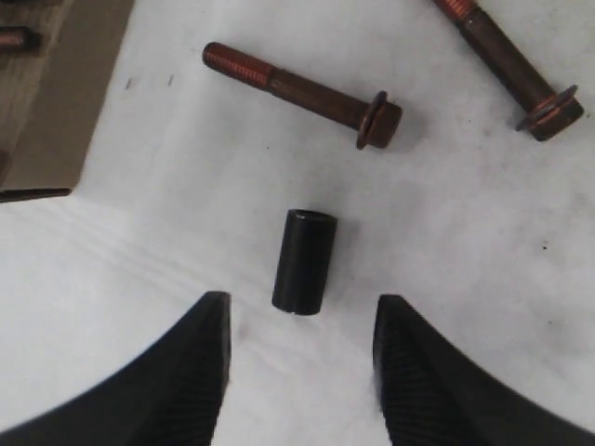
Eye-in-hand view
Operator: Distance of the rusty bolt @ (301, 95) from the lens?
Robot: About 157 mm from the camera.
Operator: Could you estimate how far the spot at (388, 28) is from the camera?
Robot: 160 mm, roughly.
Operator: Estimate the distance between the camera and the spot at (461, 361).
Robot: The camera is 84 mm from the spot at (461, 361).
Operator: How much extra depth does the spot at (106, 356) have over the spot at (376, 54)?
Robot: It's 26 mm farther away.
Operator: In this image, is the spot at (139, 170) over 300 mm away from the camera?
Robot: No.
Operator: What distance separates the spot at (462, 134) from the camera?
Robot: Approximately 158 mm.
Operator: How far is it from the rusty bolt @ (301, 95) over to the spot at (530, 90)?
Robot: Roughly 72 mm in a straight line.
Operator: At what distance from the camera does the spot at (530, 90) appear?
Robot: Approximately 143 mm.
